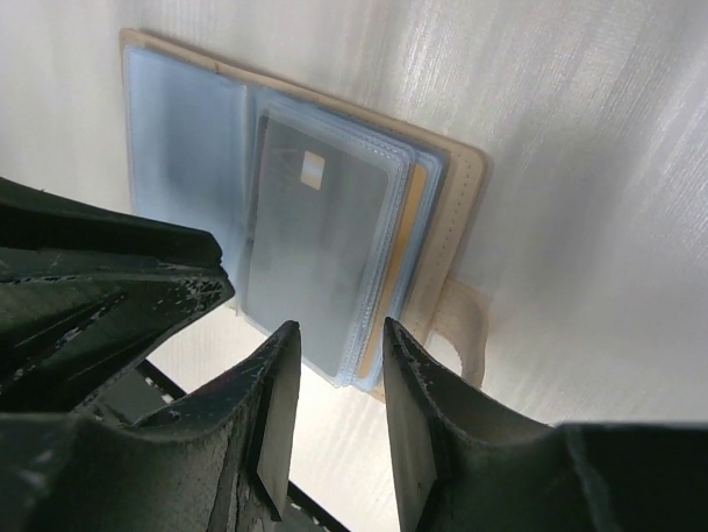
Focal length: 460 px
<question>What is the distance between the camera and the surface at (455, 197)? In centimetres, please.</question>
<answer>13.2</answer>
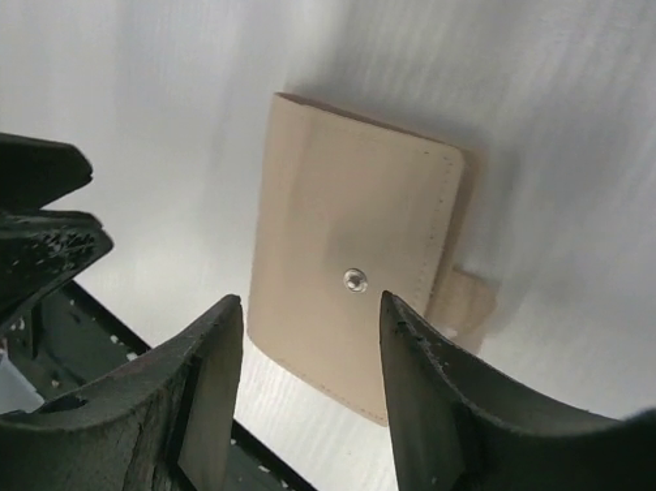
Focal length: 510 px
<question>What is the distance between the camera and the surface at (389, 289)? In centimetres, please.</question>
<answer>16.8</answer>
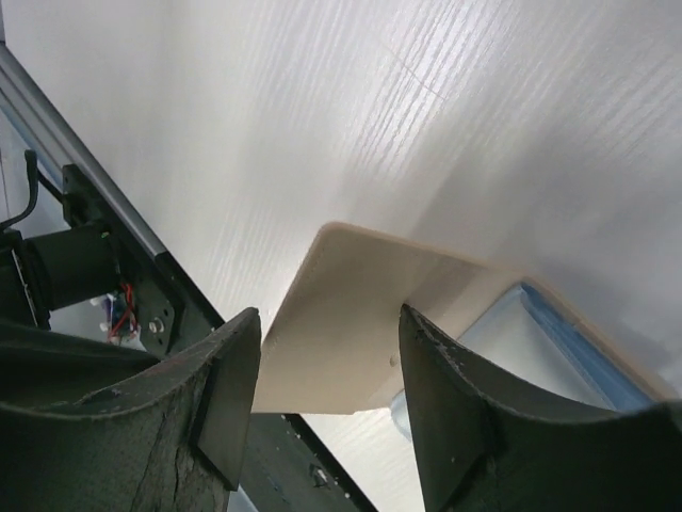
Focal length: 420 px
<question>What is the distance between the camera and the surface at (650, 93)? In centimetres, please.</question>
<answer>11.4</answer>
